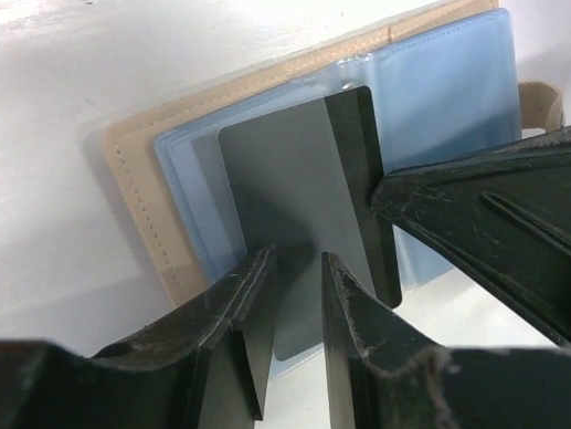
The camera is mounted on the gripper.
Where along the depth axis is the beige card holder at x=138, y=174, counting from the camera?
=> ~0.137 m
I'm trying to tell which is farther from the camera, the spot at pixel x=10, y=236 or the dark grey credit card at x=288, y=191.
=> the dark grey credit card at x=288, y=191
Along the viewing direction, how far away is the spot at pixel x=279, y=263?
=> ~0.161 m
From where the camera is, is the spot at pixel x=97, y=253 the more distant one compared to the spot at pixel x=251, y=274? Write 1 for yes and 0 for no.
=> 1
Please estimate how far the beige card holder at x=138, y=174 lies from the dark grey credit card at x=288, y=191.
=> ~0.047 m
